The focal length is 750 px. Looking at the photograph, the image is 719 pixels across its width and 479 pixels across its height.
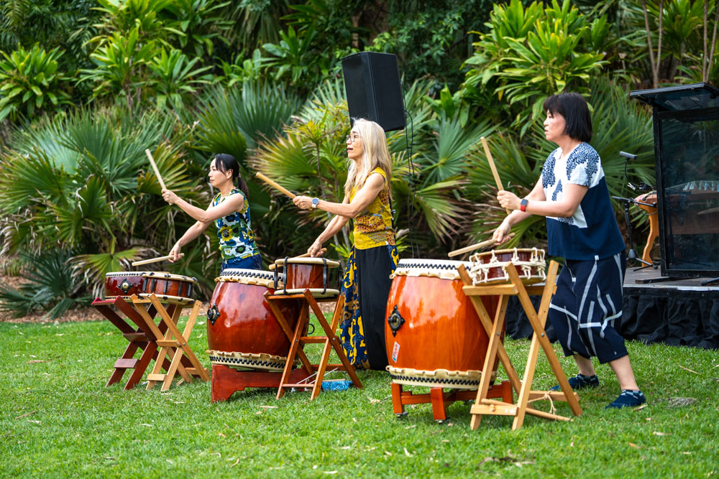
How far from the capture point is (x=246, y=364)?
521 centimetres

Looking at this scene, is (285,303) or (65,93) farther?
(65,93)

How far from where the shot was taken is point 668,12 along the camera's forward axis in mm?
10359

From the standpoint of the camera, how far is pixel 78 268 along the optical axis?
10.2m

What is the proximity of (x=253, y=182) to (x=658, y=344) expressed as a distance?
570 cm

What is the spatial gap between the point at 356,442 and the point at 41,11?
13.7 meters

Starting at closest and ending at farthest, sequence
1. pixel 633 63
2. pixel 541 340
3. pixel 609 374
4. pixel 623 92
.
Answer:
1. pixel 541 340
2. pixel 609 374
3. pixel 623 92
4. pixel 633 63

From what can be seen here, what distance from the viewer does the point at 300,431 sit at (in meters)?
4.10

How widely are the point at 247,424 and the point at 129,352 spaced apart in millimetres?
2164

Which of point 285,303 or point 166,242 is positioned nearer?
point 285,303

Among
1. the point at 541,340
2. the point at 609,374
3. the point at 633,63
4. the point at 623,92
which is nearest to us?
the point at 541,340

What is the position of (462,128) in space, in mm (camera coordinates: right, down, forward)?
(1357, -1457, 9828)

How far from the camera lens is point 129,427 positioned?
4453 millimetres

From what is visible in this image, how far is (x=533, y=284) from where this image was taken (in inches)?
156

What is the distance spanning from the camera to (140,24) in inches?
496

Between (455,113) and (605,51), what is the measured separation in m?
2.55

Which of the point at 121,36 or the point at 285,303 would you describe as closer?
the point at 285,303

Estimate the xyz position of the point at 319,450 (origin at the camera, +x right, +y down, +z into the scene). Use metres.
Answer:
(-0.20, 1.04, 3.69)

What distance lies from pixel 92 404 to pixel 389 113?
3.62 m

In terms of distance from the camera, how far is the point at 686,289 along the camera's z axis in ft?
20.2

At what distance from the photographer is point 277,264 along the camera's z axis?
5.00 metres

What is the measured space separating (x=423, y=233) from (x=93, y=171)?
14.9ft

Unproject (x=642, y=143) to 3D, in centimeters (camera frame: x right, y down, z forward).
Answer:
(334, -113, 883)
